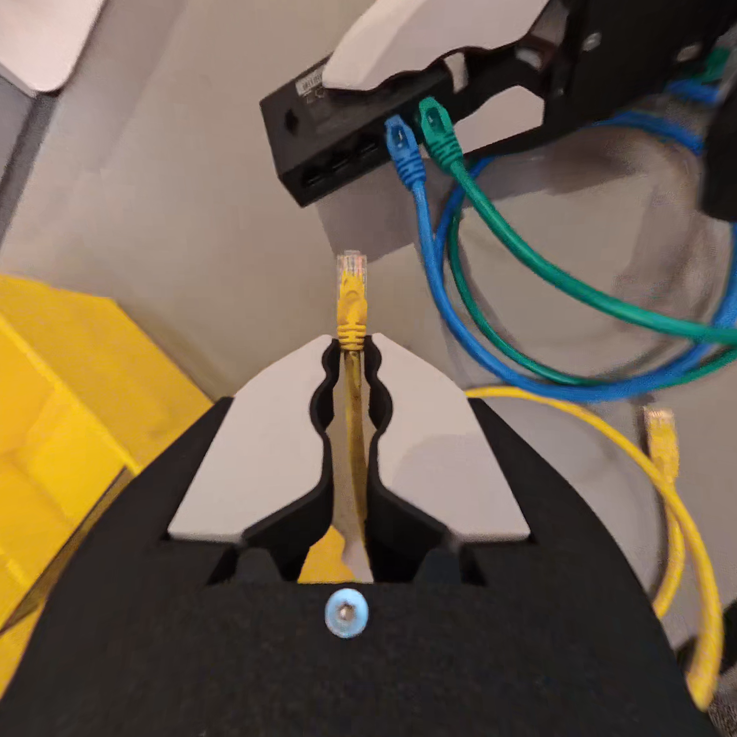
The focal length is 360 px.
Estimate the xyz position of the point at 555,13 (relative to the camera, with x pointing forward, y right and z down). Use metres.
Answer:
(0.150, 0.077, -0.146)

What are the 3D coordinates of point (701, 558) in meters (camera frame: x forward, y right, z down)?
(0.200, 0.178, 0.102)

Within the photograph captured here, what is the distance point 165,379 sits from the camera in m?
0.24

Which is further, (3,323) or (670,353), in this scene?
(670,353)

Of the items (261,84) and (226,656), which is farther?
(261,84)

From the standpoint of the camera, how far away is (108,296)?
0.919ft

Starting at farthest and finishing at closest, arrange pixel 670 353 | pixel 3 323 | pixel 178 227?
pixel 178 227
pixel 670 353
pixel 3 323

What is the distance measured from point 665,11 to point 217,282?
262 millimetres

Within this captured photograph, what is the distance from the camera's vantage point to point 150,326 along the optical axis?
0.903 feet

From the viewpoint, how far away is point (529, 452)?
0.264 ft

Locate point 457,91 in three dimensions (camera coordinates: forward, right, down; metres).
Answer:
(0.172, 0.042, -0.132)

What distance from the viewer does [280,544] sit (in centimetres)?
6.7

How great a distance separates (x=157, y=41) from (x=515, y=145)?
0.27m

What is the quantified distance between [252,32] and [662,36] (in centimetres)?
23.7

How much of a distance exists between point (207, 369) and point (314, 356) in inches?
7.54

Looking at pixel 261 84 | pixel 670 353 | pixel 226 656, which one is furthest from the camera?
pixel 261 84

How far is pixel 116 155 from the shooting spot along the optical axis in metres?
0.27

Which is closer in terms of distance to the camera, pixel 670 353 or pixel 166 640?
pixel 166 640

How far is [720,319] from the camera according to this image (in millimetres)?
185

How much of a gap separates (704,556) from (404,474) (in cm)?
22.7

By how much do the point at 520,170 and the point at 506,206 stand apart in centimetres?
2.1

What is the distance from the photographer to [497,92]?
0.16 metres

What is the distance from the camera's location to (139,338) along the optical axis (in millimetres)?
261
